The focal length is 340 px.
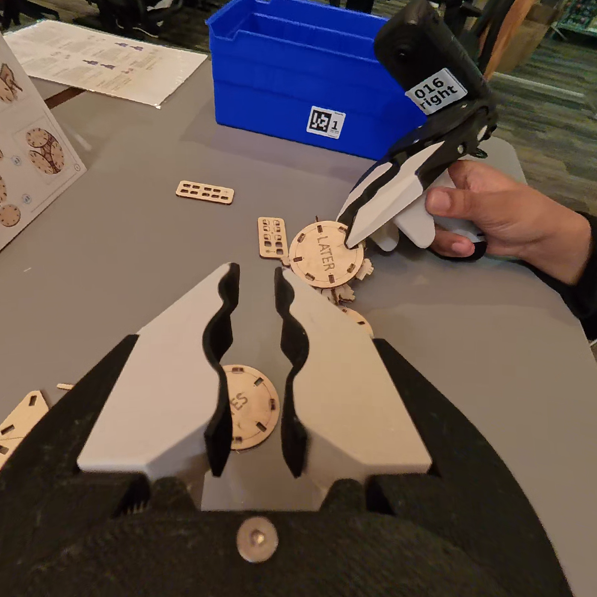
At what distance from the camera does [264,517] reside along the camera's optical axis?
52 millimetres

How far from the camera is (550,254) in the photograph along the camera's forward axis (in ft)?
1.109

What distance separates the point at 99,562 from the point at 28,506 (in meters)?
0.019

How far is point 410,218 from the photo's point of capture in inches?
10.49

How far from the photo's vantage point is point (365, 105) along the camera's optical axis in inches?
15.52

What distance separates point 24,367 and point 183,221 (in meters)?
0.169

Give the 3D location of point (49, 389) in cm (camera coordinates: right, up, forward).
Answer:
(-14.6, -5.3, 18.4)

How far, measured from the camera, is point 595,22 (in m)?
4.573

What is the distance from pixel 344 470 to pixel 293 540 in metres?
0.019

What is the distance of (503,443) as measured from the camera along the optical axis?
0.233 metres

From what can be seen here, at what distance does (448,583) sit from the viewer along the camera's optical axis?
1.88 inches

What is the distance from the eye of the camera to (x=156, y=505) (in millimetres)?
55

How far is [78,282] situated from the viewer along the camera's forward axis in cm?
23.6

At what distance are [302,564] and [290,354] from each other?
2.60 inches

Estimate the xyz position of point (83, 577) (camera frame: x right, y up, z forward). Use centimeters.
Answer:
(-2.9, -3.7, 4.2)

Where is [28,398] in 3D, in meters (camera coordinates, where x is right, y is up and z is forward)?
(-0.152, -0.056, 0.175)
